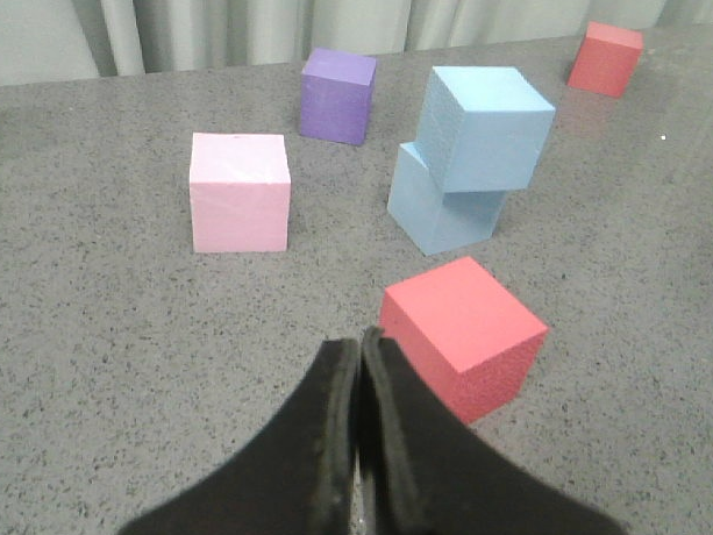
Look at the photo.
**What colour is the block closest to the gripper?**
Coral red

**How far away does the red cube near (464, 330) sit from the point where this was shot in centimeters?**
around 28.4 centimeters

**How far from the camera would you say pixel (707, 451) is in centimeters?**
around 31.8 centimeters

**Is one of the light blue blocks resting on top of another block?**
Yes, one light blue block is stacked on another light blue block.

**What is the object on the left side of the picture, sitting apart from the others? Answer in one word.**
Cube

